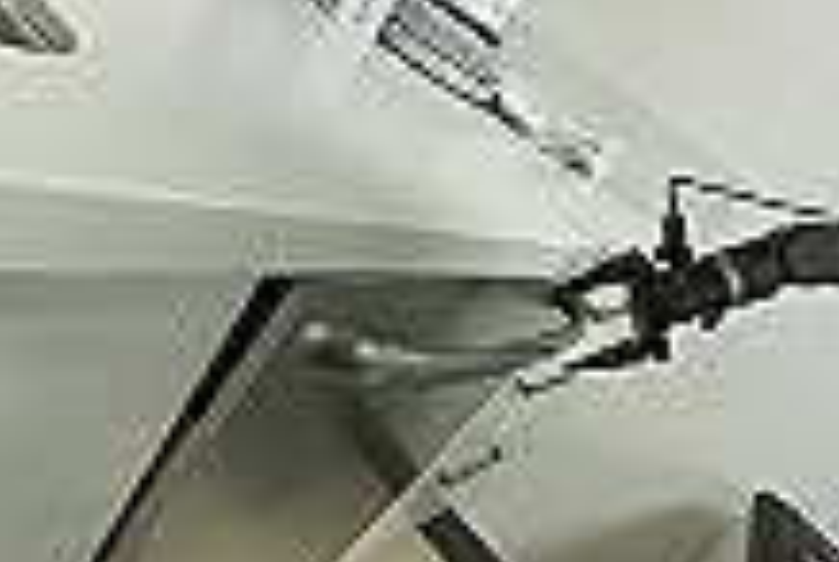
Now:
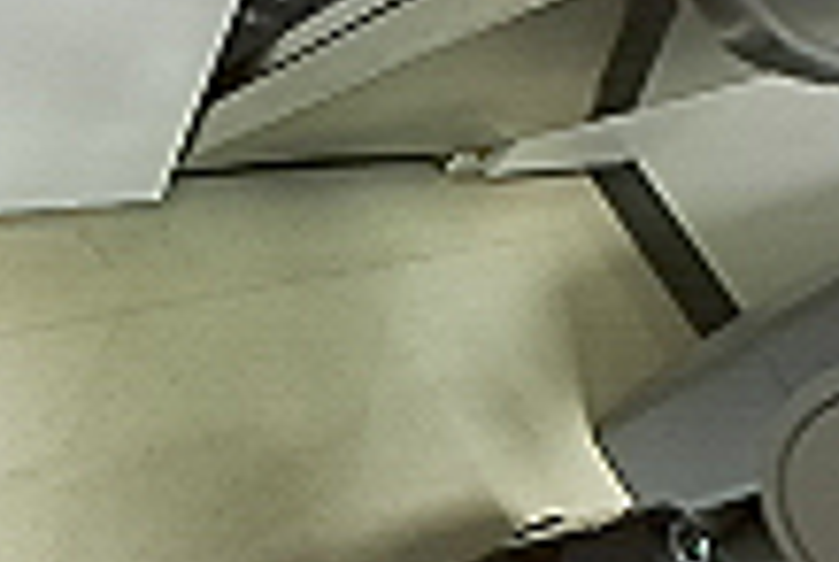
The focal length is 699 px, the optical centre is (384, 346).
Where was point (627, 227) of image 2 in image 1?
out of view
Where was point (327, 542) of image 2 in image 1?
out of view
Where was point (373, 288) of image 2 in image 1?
out of view
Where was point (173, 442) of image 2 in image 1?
out of view
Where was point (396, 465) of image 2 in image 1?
out of view
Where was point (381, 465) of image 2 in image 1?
out of view
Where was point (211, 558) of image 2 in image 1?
out of view
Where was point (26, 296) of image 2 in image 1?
out of view
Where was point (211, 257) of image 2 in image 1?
out of view
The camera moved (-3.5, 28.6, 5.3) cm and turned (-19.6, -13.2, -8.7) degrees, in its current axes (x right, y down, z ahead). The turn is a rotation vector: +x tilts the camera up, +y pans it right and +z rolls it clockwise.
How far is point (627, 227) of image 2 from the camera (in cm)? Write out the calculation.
Match in image 1: out of view, so can't triangulate
Depth ≈ 159.5 cm
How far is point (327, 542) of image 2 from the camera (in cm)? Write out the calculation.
Match in image 1: out of view, so can't triangulate
Depth ≈ 87.5 cm
